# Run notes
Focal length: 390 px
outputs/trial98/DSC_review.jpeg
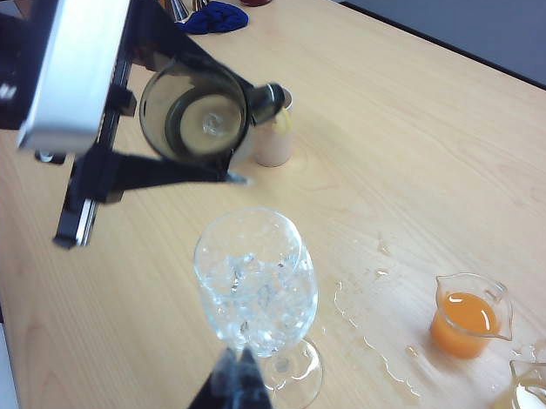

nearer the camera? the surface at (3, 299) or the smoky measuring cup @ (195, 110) the smoky measuring cup @ (195, 110)
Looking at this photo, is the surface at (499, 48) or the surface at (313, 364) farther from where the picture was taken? the surface at (499, 48)
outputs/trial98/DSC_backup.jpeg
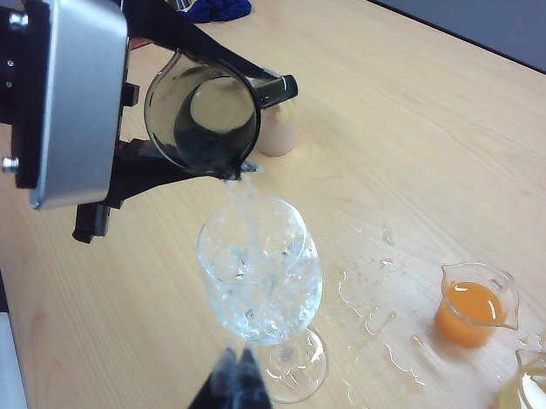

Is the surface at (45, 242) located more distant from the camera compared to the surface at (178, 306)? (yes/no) yes
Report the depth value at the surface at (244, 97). about 0.207 m
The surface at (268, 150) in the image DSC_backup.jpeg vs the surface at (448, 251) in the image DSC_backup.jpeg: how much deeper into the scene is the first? about 0.126 m
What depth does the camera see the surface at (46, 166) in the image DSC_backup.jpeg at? about 0.124 m
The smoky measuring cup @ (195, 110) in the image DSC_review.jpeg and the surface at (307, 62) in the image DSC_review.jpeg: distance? about 0.582 m
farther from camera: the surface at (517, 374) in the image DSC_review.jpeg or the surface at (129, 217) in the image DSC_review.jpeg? the surface at (129, 217) in the image DSC_review.jpeg
